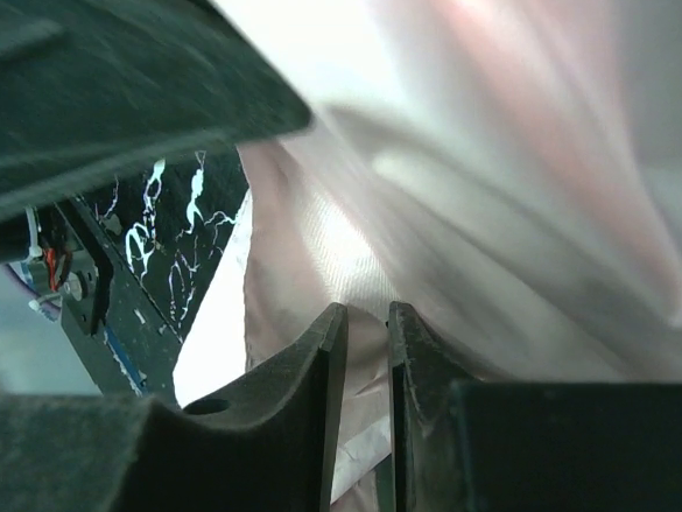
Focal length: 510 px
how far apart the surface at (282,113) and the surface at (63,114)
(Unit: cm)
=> 3.3
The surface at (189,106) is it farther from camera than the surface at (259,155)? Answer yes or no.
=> No.
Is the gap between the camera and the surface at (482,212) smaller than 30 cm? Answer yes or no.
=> Yes.
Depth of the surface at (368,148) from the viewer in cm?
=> 13.2
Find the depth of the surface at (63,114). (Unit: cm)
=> 8.1
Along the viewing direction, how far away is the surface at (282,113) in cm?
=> 8.0
